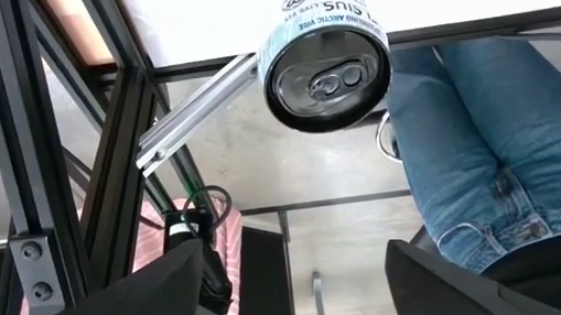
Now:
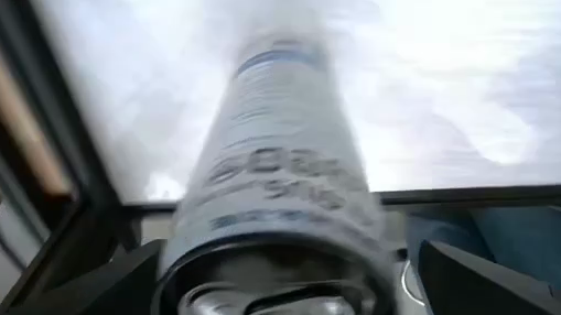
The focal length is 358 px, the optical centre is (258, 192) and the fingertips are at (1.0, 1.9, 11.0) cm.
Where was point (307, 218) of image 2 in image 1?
[347, 18]
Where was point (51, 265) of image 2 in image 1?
[122, 120]
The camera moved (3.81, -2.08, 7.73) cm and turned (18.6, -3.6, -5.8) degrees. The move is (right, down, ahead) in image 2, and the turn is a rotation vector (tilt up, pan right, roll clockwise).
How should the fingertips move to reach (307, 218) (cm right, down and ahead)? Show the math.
Same point in image 1: (347, 18)
Lens distortion: small
Without the rotation = (347, 18) rotated by (-18.6, 3.6, 5.8) degrees = (373, 154)
Shift in x = 373 − 307 = 66 px
Pixels from centre = 373 − 258 = 115 px
Depth = (focal length × move right − pixels from centre × move ahead) ÷ shift = (358 × 3.81 − 115 × 7.73) ÷ 66 = (1363.98 − 888.95) ÷ 66 = 475.03 ÷ 66 = 7.2 cm
Right of the camera = (x − centre x) × depth ÷ focal length = (307 − 258) × 7.2 ÷ 358 = 1.0 cm
Down from the camera = (y − centre y) × depth ÷ focal length = (218 − 192) × 7.2 ÷ 358 = 0.5 cm
From the fingertips = (right, down, depth) − fingertips = (1.0, 0.5, 7.2) − (1.0, 1.9, 11.0) = (0.0, -1.4, -3.8) cm
If I closed now, would that point be between the fingertips? no
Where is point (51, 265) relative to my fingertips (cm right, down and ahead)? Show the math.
Same point in image 1: (122, 120)
Lens distortion: small
Without the rotation = (122, 120) rotated by (-18.6, 3.6, 5.8) degrees = (151, 226)
Shift in x = 151 − 51 = 100 px
Pixels from centre = 151 − 258 = -107 px
Depth = (focal length × move right − pixels from centre × move ahead) ÷ shift = (358 × 3.81 − (-107) × 7.73) ÷ 100 = (1363.98 − (-827.11)) ÷ 100 = 2191.09 ÷ 100 = 21.9 cm
Right of the camera ≈ -12.8 cm
Down from the camera ≈ 4.6 cm
From the fingertips = (right, down, depth) − fingertips = (-12.8, 4.6, 21.9) − (1.0, 1.9, 11.0) = (-13.8, 2.7, 10.9) cm
If I closed now, would that point be between the fingertips? no
